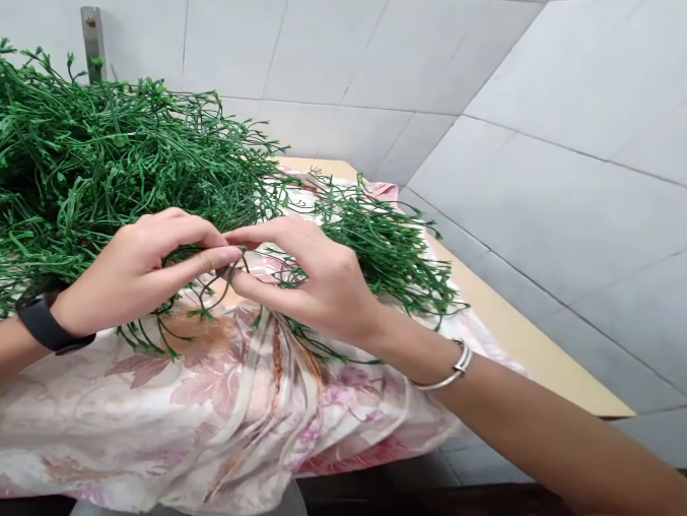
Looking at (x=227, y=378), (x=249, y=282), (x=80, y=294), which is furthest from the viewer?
(x=227, y=378)

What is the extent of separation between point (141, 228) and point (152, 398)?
15.2 centimetres

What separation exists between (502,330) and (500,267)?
0.33 m

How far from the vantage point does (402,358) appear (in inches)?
9.14

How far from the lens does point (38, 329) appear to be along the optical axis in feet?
0.39

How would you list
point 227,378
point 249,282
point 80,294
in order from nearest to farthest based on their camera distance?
point 80,294, point 249,282, point 227,378

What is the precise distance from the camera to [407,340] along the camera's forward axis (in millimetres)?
233

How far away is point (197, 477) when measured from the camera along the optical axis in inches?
10.65

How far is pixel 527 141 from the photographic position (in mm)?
673

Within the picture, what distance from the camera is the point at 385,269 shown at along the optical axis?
33.2 cm

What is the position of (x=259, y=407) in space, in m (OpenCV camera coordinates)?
(-0.052, 0.133, 0.217)

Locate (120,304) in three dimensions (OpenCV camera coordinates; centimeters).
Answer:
(-10.8, 3.4, 13.8)

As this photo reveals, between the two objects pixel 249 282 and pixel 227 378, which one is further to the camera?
pixel 227 378

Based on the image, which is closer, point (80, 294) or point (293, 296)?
point (80, 294)

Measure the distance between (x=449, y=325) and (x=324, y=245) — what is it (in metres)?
0.21

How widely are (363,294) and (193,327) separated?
13.2cm

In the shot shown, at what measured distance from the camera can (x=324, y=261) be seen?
194 mm

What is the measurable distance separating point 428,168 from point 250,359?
725 millimetres

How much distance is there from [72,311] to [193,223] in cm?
9.4

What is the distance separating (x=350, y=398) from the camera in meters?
0.25

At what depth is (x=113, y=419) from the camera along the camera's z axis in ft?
0.57

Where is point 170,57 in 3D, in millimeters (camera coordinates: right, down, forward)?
(-262, -444, 461)
